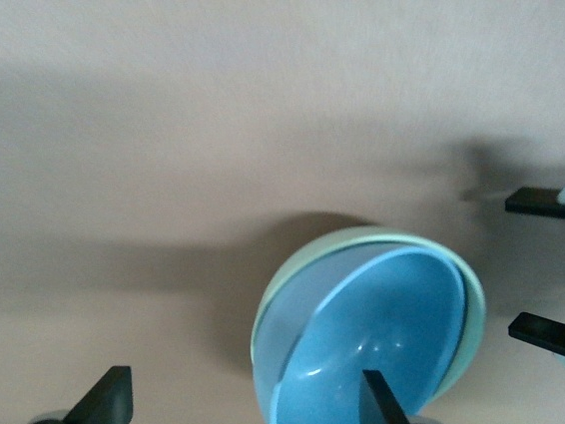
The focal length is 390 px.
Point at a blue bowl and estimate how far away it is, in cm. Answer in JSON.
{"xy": [379, 306], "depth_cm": 25.1}
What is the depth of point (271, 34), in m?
0.198
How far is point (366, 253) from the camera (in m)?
0.190
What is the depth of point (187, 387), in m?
0.292
